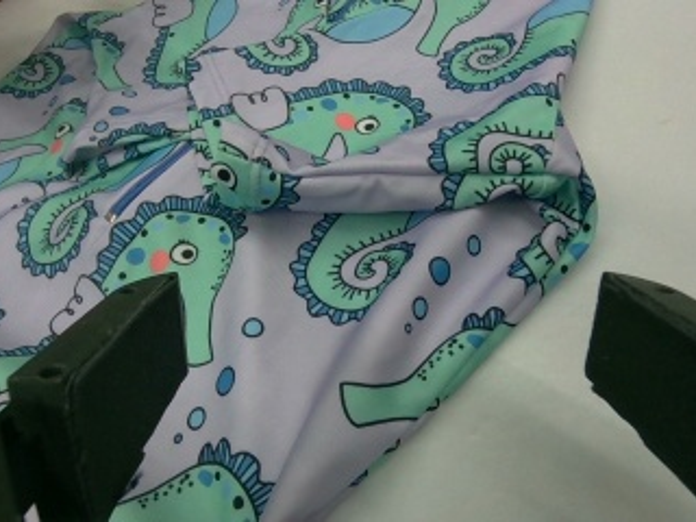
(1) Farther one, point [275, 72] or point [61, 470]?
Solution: Point [275, 72].
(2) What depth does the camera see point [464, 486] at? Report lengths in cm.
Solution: Roughly 11.1 cm from the viewpoint.
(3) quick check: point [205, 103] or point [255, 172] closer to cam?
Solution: Pretty sure it's point [255, 172].
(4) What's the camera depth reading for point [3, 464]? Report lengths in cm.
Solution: Roughly 5.2 cm.
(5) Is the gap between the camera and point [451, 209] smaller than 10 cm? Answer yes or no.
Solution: No.
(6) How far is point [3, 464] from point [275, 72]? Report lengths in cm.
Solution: Just about 17.7 cm.
